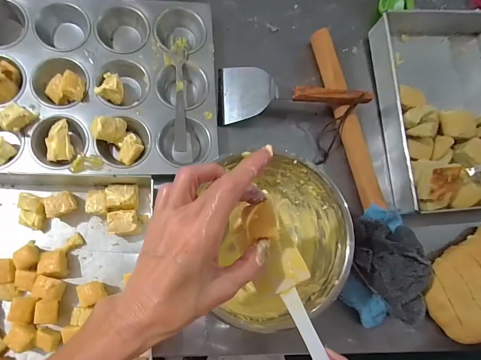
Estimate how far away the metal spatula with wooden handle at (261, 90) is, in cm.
43.6
